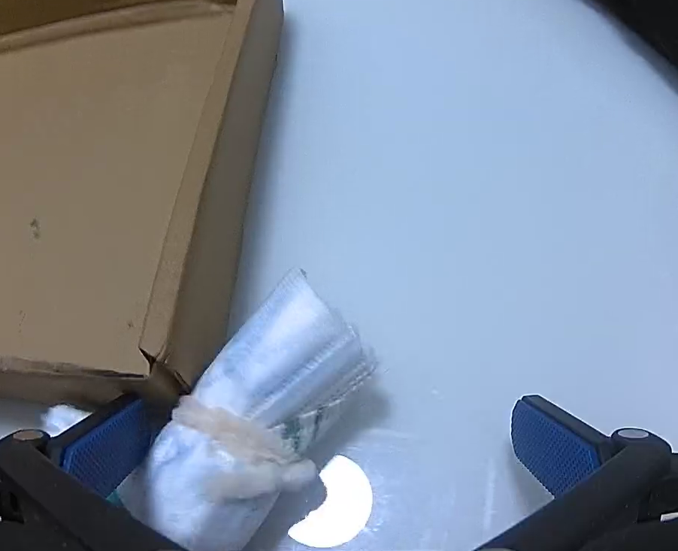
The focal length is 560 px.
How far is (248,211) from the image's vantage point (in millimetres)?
221

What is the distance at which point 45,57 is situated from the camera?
0.291 metres

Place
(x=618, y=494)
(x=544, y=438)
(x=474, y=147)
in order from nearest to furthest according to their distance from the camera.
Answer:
1. (x=618, y=494)
2. (x=544, y=438)
3. (x=474, y=147)

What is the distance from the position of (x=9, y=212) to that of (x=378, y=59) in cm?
19.3

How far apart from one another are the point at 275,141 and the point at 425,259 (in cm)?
8.8

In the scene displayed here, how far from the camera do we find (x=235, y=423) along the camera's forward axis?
0.412 ft

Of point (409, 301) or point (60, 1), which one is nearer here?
point (409, 301)

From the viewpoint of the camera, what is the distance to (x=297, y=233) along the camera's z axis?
21.4cm

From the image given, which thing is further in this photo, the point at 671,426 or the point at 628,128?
the point at 628,128

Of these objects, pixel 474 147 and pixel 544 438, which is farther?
pixel 474 147

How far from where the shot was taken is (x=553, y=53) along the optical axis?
260 millimetres

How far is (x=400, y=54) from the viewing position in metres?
0.265

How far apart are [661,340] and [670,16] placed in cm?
16.6

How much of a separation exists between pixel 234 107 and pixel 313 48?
0.105 m

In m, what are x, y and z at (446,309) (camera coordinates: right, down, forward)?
(0.037, 0.012, 0.193)

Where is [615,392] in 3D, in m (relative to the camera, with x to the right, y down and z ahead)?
(0.094, 0.040, 0.171)

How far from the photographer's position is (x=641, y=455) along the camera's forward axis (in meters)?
0.082

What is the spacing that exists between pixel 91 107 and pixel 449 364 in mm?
214

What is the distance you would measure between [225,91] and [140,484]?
0.129 metres

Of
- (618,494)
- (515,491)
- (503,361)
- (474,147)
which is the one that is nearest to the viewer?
(618,494)

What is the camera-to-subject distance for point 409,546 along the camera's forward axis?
0.154m

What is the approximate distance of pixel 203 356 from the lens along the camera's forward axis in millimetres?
154

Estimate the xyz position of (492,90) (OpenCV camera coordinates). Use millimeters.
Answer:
(73, -87, 247)
